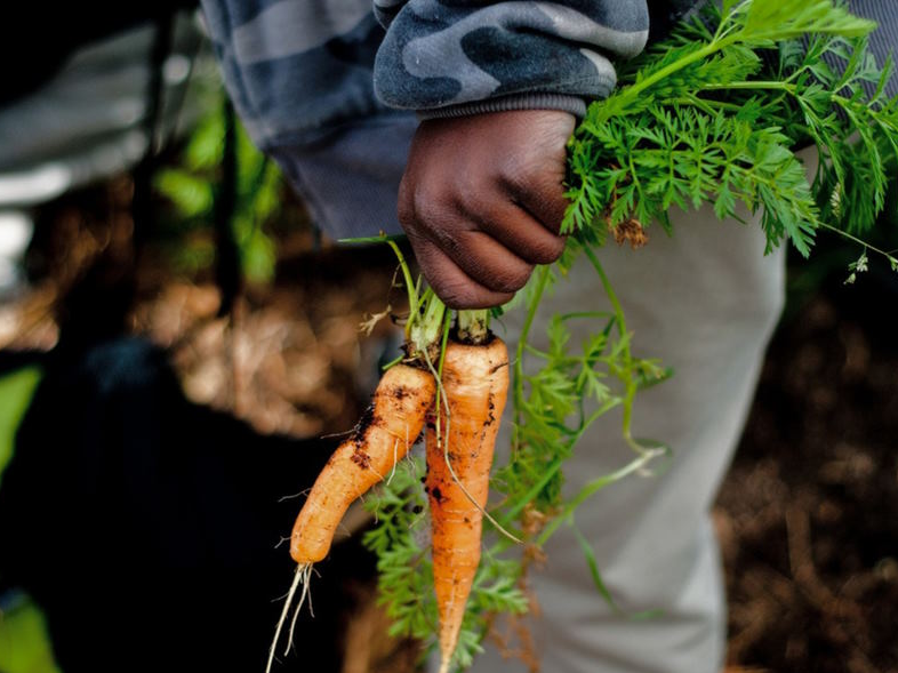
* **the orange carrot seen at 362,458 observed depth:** 51.0 centimeters
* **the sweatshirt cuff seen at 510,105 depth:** 40.9 centimeters
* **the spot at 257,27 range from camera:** 51.0 centimeters
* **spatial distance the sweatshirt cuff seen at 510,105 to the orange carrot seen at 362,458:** 19.4 centimeters
